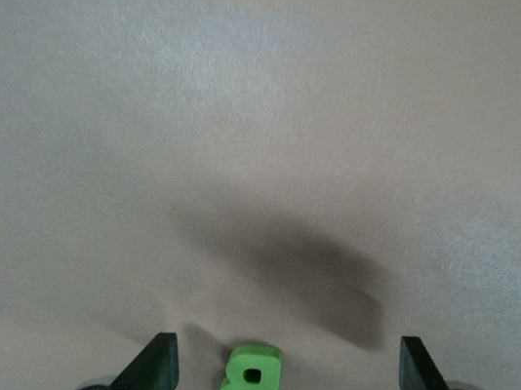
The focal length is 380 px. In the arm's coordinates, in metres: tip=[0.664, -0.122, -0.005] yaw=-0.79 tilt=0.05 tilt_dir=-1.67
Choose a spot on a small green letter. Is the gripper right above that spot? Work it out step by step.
Small green letter: pixel (250, 386)
Spot straight below the gripper: (289, 353)
Error right in the image ≈ -0.016 m
Error up in the image ≈ -0.009 m
Image right, in the arm's axes = (cos(yaw), sin(yaw)) = (cos(-0.79), sin(-0.79)) = (0.704, -0.710)
Image up, in the arm's axes = (-sin(yaw), cos(yaw)) = (0.710, 0.704)
Move = error right × image right + error up × image up = -0.016 × (0.704, -0.710) + (-0.009) × (0.710, 0.704) = (-0.018, 0.005) m
Goal = tip + move = (0.664, -0.122) + (-0.018, 0.005) = (0.646, -0.117) m
Length of the move = √((-0.018)² + 0.005²) = 0.019 m
Lined up (within 0.02 m)? 0.019 < 0.02, so yes
